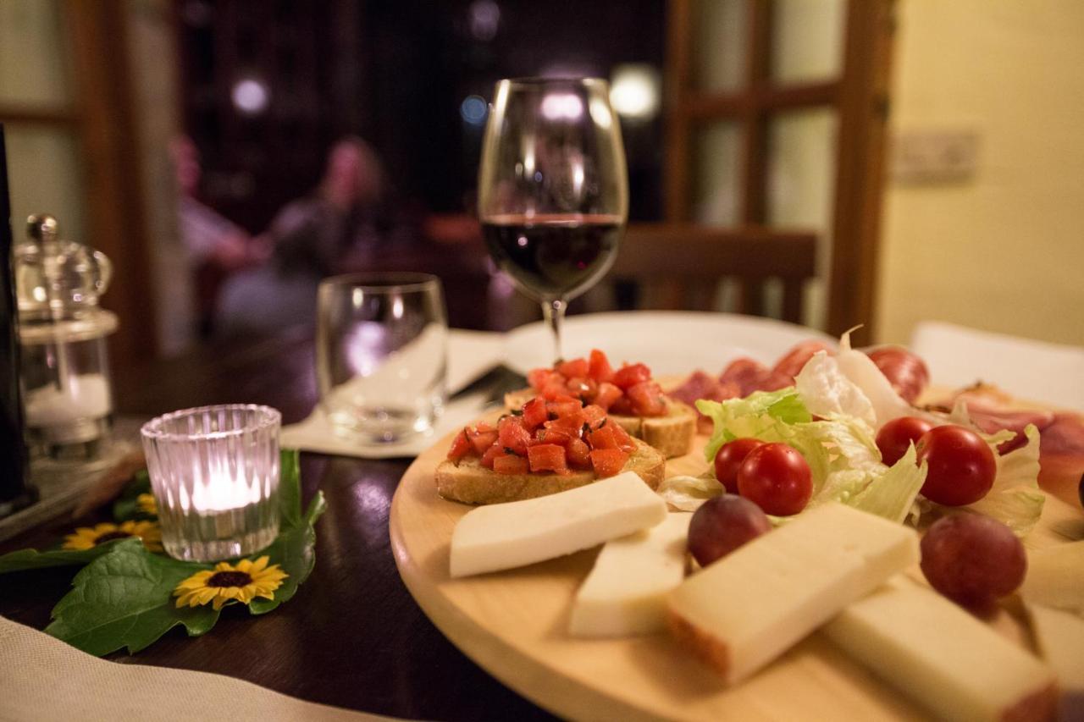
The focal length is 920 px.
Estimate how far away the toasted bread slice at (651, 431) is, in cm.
41.7
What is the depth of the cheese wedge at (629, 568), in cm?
26.4
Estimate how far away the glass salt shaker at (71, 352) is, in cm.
44.8
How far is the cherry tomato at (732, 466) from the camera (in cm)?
36.1
